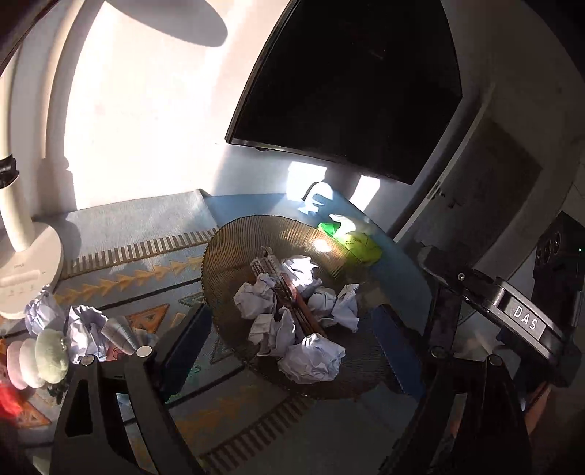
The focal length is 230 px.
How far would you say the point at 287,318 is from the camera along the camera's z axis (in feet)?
0.767

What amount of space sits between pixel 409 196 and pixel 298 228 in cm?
158.5

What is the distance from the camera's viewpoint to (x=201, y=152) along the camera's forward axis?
1.159 ft

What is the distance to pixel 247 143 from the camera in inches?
10.97

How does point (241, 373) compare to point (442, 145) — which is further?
point (442, 145)

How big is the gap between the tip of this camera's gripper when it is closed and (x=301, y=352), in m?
0.101

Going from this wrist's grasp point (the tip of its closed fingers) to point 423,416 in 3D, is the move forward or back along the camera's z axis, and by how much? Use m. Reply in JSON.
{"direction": "back", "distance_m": 0.089}

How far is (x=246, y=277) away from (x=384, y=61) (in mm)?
450

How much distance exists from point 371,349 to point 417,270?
26.7cm

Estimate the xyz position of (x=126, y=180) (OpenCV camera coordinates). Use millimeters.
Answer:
(-267, -105, 286)

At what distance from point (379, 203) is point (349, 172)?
0.540m

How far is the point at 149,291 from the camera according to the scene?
9.30 inches

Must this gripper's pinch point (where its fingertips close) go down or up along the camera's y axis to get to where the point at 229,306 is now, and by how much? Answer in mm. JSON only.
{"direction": "down", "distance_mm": 37}

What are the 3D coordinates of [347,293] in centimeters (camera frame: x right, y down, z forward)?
(7.8, 6.6, 29.7)

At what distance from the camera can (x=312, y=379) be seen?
0.613 ft

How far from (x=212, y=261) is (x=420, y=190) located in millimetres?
1856

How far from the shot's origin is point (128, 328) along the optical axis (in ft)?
0.524

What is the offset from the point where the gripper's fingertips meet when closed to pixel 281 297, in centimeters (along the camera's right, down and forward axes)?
(-1.1, 3.4, 15.5)

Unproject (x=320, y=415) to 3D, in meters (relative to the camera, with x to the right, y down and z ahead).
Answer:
(0.037, 0.204, 0.210)

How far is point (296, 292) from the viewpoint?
30.5 cm

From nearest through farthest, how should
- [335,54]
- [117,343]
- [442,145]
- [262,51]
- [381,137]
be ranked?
[117,343], [262,51], [335,54], [381,137], [442,145]

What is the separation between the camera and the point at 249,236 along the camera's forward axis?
0.319 meters

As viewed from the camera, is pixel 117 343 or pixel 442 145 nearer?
pixel 117 343

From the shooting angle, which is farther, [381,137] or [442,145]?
[442,145]

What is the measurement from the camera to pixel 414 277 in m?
0.445

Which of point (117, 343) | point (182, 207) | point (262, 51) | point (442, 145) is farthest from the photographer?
point (442, 145)

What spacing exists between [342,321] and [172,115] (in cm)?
39.5
